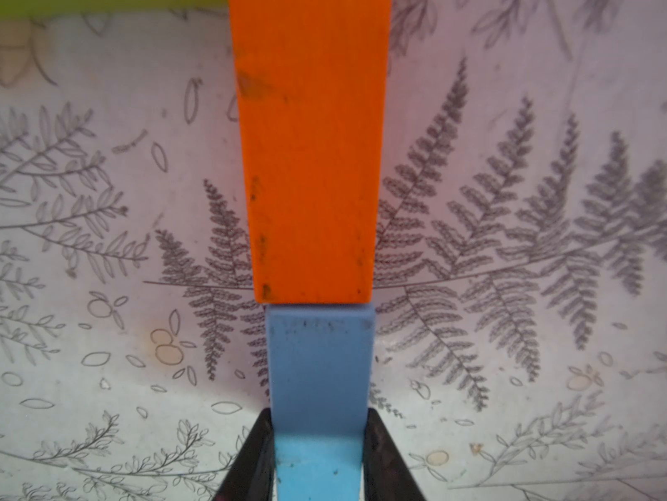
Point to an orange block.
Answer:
(312, 164)

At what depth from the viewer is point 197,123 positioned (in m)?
0.066

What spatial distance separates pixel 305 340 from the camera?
0.235ft

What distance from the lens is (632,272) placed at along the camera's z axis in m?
0.085

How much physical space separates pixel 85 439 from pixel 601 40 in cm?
18.6

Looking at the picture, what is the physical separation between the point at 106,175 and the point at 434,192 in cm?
8.3

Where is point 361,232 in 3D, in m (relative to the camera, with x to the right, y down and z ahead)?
(0.006, -0.004, 0.063)

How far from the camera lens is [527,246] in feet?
0.263

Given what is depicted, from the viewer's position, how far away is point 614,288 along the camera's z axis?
0.086 meters

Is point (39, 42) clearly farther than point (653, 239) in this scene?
No

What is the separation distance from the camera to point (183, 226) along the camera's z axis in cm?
7.3

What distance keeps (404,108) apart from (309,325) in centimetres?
5.4

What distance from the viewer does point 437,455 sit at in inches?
4.16

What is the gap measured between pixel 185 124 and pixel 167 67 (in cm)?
1.1

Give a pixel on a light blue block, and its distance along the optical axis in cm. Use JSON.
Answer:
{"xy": [318, 369], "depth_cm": 7.4}

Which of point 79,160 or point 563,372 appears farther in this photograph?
point 563,372

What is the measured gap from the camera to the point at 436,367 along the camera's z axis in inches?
3.63

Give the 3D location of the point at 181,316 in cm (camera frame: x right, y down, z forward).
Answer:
(-4.6, 1.9, 8.2)
